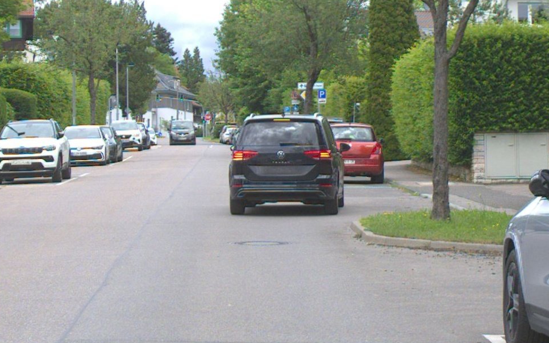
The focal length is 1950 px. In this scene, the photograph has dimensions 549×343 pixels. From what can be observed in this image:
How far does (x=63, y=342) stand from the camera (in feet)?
44.4

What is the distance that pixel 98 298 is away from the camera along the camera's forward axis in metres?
16.7

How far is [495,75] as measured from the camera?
46.6 m

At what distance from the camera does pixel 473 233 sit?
78.1ft

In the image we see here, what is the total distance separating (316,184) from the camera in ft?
101

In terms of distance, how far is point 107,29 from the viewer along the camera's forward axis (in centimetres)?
7763

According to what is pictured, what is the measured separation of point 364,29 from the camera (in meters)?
79.2

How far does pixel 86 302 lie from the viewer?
16.4 meters

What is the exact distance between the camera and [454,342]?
548 inches

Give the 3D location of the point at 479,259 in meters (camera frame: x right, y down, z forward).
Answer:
(2.26, 0.96, 21.59)

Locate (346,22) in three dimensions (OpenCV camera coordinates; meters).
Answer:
(2.86, -5.91, 77.76)
